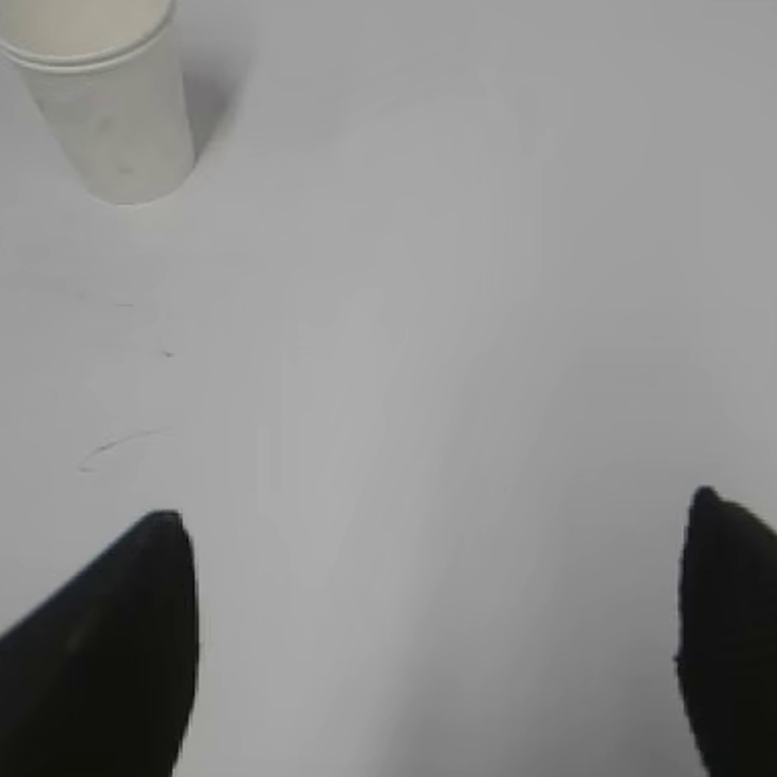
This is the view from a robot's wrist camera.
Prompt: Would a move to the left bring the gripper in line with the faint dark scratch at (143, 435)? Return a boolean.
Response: true

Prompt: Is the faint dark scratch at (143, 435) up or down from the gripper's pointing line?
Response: down

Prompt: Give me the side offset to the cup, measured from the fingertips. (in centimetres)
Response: left 14.6 centimetres

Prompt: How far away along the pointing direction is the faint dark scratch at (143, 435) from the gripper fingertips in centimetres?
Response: approx. 24.0 centimetres

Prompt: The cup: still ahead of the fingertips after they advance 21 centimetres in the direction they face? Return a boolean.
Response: true

